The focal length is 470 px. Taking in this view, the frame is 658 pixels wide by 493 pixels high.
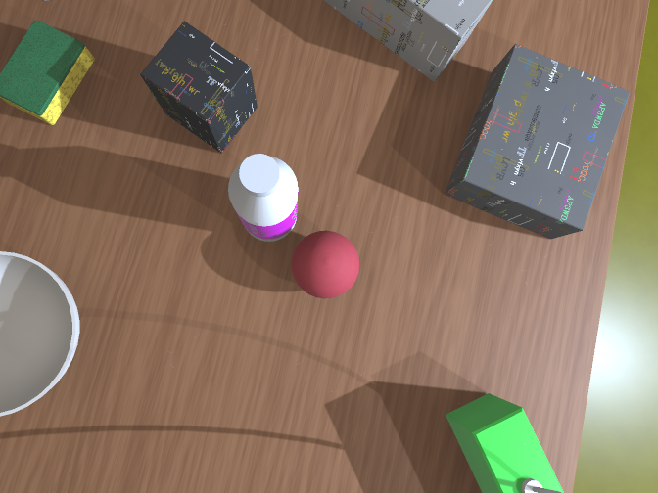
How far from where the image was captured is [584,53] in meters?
0.554

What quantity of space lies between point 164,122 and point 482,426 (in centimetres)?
43.5

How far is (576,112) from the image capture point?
0.478 m

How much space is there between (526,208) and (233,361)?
0.327 metres

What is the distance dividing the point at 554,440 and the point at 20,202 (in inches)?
23.76

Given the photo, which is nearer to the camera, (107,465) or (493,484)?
(493,484)

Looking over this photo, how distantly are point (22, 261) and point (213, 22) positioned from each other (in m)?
0.321

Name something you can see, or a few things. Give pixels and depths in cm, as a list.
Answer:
- sponge [43,72]: 47.0 cm
- box [202,86]: 42.1 cm
- ball [325,264]: 43.1 cm

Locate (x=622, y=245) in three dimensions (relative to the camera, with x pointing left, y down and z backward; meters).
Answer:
(-0.753, -0.004, -1.243)

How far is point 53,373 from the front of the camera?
0.442 m

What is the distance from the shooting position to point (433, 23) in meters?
0.456

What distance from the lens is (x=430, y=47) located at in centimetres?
48.8

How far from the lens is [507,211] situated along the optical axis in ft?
1.617

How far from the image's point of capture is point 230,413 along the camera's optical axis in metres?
0.471

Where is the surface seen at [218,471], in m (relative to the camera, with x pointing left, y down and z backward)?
(0.109, 0.222, -0.462)

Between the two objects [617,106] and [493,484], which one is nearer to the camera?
[493,484]

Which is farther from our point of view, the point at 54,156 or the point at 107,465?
the point at 54,156

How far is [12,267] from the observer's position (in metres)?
0.444
